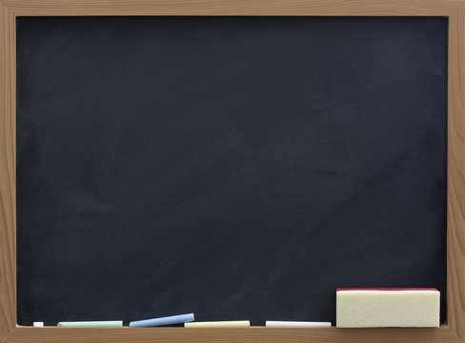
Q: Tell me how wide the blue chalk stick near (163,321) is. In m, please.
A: 0.008m
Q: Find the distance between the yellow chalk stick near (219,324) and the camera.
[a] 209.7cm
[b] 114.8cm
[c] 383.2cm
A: b
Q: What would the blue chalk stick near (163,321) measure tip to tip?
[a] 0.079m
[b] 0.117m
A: a
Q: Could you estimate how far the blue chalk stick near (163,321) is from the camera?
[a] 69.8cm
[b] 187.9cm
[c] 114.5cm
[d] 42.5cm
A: c
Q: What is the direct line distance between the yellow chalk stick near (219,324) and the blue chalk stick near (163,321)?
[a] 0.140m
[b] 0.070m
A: b
